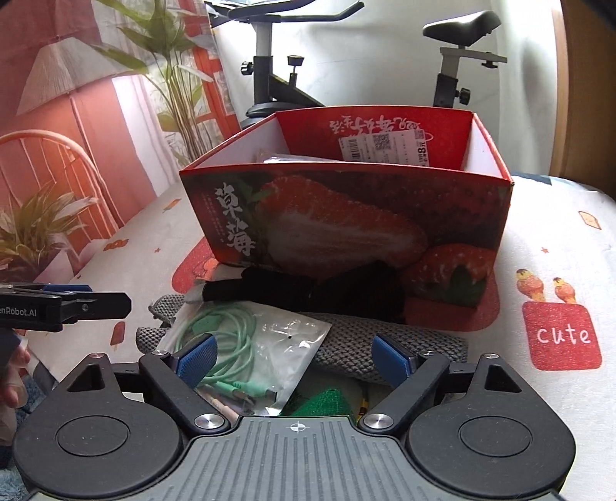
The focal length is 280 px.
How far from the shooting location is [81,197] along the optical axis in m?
0.424

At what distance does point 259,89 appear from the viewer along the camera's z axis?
0.841 metres

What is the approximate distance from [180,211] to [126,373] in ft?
1.587

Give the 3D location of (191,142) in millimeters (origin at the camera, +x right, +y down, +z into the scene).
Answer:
(-268, -332, 671)

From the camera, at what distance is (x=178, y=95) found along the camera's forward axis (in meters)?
0.591

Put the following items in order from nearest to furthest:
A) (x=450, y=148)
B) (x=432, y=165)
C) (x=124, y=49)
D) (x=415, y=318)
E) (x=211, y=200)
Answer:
(x=415, y=318) < (x=211, y=200) < (x=450, y=148) < (x=432, y=165) < (x=124, y=49)

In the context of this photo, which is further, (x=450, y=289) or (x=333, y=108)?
(x=333, y=108)

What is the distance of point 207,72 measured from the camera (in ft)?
2.149

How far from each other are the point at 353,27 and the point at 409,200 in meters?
1.064

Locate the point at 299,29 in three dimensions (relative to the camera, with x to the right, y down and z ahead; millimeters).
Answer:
(24, -962, 857)

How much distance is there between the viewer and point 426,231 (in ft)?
0.661

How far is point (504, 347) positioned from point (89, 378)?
27.5 centimetres

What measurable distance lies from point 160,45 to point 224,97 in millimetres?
282

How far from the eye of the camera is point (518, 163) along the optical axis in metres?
0.670

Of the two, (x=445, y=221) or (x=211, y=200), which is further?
(x=211, y=200)

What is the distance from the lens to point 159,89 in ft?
1.757

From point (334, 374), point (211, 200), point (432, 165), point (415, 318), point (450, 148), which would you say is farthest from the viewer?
point (432, 165)

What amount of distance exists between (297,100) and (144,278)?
0.765m

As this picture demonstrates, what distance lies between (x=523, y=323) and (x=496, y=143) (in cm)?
106.2

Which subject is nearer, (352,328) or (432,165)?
(352,328)

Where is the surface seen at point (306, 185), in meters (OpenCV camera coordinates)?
(0.010, -0.066, 0.222)

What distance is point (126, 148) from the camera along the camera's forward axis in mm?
502

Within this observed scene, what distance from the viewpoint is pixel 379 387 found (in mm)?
196
